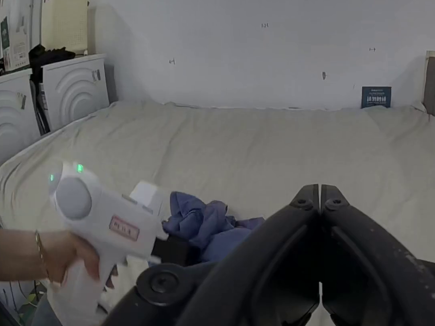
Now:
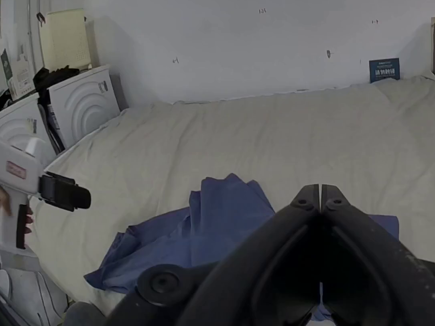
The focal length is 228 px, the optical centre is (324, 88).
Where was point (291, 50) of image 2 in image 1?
[288, 67]
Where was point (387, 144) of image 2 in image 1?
[375, 168]
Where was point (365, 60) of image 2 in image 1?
[358, 85]
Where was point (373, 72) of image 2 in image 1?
[364, 98]
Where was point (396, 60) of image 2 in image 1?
[388, 89]
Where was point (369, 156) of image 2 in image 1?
[357, 178]
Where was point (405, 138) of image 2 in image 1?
[392, 164]
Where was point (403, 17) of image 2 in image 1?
[400, 48]
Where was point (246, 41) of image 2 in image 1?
[245, 53]
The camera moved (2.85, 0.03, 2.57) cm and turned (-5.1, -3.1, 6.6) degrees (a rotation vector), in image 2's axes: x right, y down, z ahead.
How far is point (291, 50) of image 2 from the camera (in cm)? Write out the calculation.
In image 1: (288, 67)
Lens distortion: small
With the camera's turn undone = (288, 67) rotated by (5.1, 3.1, -6.6) degrees = (297, 50)
Shift in x = 297 - 291 = 6 px, too small to triangulate
Estimated depth ~ 123.6 cm
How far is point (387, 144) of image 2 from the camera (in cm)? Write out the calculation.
In image 1: (375, 168)
Lens distortion: too large to triangulate
Estimated depth ~ 60.1 cm
